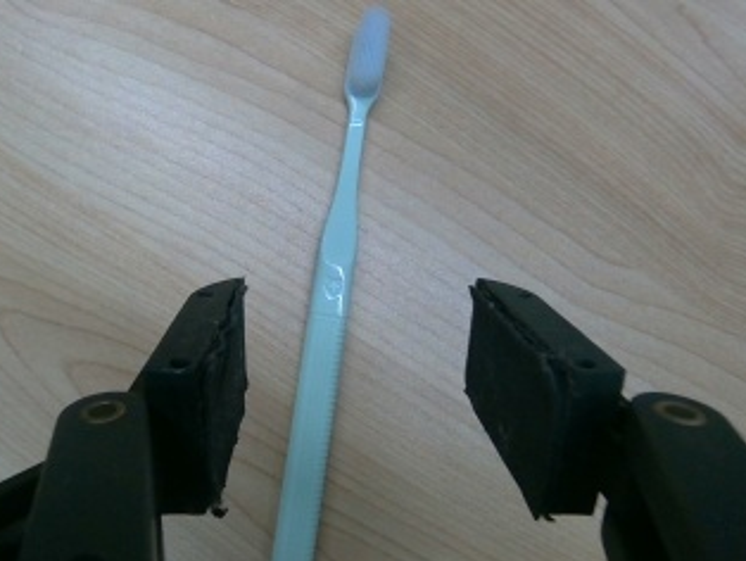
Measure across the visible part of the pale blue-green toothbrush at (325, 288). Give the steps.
True size ~ 1.2 cm
Endpoints: (312, 286), (350, 292)
Apparent size = sqrt((350 - 312)**2 + (292 - 286)**2) = 38 px
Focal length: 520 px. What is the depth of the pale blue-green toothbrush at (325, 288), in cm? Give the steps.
Distance = focal length * true size / apparent size = 520 * 1.2 / 38 = 16.4 cm
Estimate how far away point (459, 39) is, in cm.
18.5
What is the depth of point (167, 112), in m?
0.176
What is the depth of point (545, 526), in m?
0.166
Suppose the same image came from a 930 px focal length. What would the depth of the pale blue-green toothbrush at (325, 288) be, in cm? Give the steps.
Distance = focal length * true size / apparent size = 930 * 1.2 / 38 = 29.4 cm
